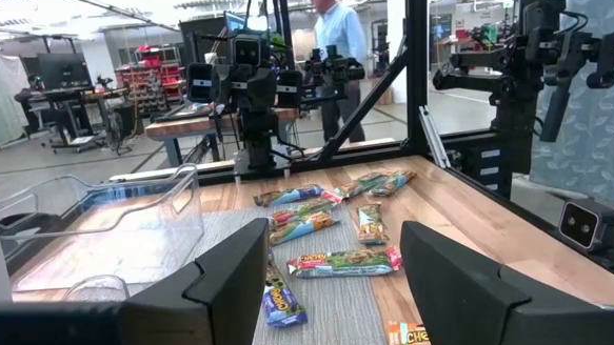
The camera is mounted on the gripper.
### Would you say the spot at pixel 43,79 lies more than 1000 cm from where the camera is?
no

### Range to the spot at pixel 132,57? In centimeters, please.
542.4 cm

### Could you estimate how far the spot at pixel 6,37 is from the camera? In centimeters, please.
506.5 cm

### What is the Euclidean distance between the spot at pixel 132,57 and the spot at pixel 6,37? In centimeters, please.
171.1 cm

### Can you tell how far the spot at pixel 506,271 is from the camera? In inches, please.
2.8 in

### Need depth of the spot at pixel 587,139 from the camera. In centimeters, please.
231.6 cm

